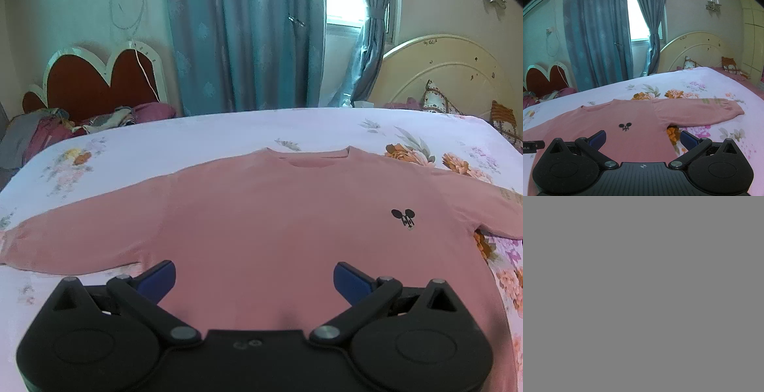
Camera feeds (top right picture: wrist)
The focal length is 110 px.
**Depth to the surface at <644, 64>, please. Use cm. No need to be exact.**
138

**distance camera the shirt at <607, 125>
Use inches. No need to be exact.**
10

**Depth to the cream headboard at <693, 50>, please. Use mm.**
1304

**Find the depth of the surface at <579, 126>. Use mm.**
264

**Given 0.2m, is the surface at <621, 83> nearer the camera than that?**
nope

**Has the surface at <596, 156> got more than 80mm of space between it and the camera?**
nope

